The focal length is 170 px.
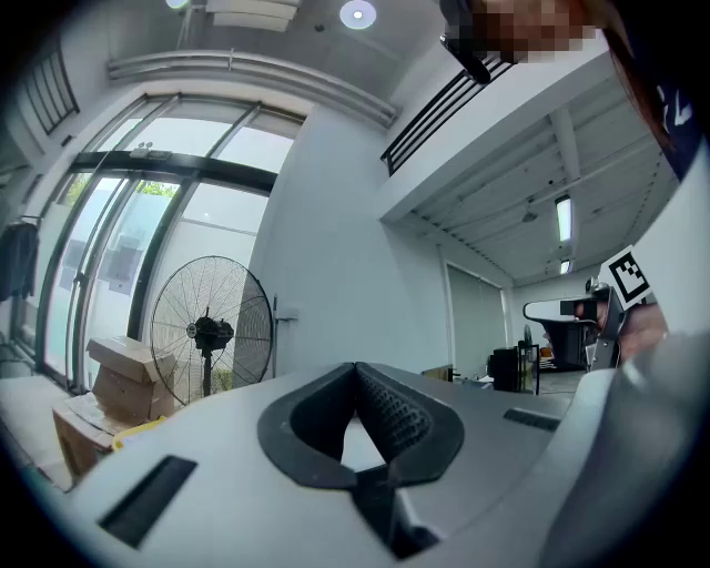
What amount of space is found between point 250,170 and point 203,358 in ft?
6.462

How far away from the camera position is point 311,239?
58.36 inches

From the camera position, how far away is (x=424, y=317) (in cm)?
202.8

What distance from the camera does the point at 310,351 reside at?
123.7cm

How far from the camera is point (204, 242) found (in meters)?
1.282

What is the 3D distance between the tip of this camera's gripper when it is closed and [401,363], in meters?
1.837

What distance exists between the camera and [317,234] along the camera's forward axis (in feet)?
5.002

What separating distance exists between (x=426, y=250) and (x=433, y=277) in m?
0.436

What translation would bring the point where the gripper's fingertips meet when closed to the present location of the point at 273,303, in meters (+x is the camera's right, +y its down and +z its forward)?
(-0.591, 0.115, 1.056)

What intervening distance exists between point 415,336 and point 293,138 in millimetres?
3403

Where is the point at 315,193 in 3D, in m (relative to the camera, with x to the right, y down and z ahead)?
(-0.389, -0.917, 1.631)

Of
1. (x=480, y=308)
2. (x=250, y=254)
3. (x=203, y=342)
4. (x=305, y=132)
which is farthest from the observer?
(x=480, y=308)

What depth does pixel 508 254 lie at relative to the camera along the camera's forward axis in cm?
313.8

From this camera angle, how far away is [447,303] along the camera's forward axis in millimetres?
2363

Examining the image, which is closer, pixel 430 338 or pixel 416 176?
pixel 416 176

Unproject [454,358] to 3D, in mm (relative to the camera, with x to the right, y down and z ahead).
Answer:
(1523, 1176, 2162)

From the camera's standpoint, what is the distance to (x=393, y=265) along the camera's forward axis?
1939 millimetres

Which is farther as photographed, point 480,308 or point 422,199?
point 480,308

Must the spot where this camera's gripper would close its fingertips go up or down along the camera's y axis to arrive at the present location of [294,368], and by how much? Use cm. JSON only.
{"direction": "down", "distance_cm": 61.2}

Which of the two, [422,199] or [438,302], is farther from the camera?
[438,302]

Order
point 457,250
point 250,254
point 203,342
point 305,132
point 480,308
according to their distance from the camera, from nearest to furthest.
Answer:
point 203,342 < point 250,254 < point 305,132 < point 457,250 < point 480,308

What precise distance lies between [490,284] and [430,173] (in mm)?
4280

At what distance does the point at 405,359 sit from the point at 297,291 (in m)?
1.352

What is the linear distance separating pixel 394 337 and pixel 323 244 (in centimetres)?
119.6

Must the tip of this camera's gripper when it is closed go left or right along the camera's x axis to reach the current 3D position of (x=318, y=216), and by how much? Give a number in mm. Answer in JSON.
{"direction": "left", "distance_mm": 339}

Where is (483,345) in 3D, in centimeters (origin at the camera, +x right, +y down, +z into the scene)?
(291.8, 145.6, 306.8)

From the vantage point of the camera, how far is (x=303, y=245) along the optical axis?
4.680 ft
